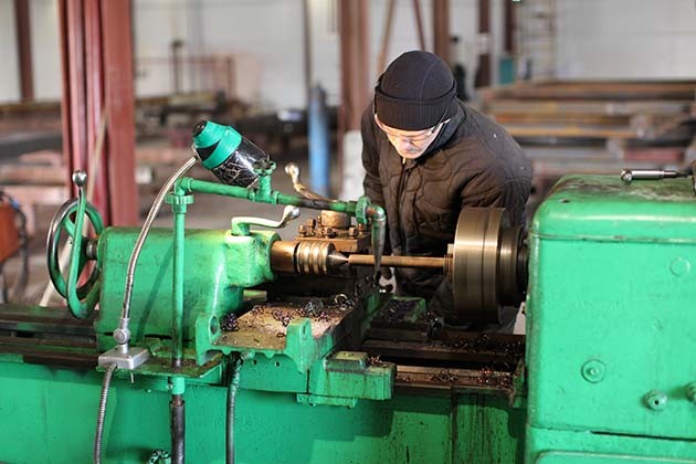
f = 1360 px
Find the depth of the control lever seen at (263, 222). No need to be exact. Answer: Approximately 369 cm.
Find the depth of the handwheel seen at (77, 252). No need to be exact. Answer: Approximately 385 cm.
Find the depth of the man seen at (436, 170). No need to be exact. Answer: Approximately 447 cm.
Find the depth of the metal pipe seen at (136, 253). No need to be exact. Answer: Approximately 350 cm.
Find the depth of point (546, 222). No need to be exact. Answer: Approximately 325 cm.
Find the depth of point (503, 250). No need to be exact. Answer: Approximately 354 cm.
